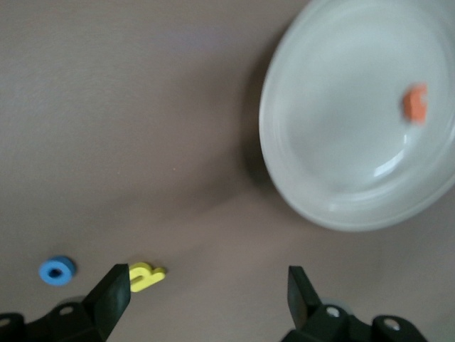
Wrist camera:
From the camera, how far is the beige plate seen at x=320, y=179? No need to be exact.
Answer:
I'd estimate 24 cm.
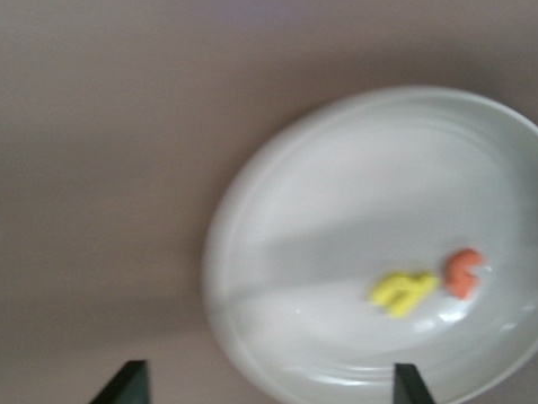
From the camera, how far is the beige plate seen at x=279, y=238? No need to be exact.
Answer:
I'd estimate 24 cm.
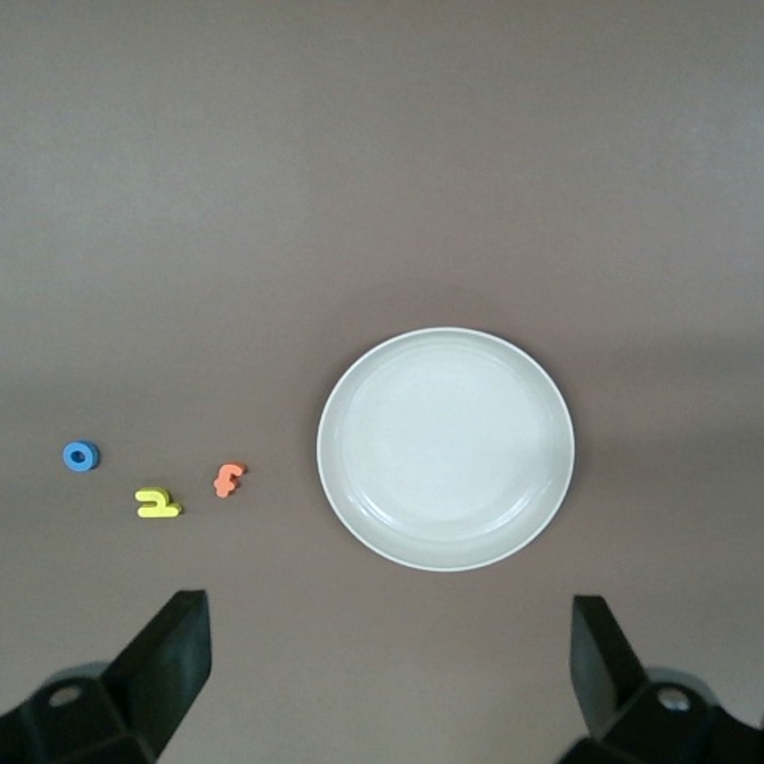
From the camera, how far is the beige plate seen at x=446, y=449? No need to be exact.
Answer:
I'd estimate 50 cm.
